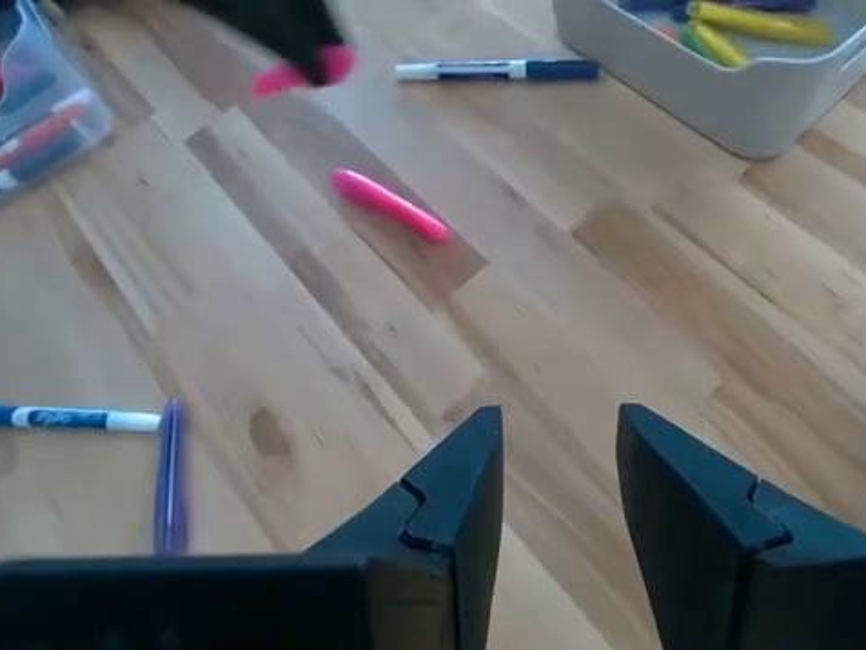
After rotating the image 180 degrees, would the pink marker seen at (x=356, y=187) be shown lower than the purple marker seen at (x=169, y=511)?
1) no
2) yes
2
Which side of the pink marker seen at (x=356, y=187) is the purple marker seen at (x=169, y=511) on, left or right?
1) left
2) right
1
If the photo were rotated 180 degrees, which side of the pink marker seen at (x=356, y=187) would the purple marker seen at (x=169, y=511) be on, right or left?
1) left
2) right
2
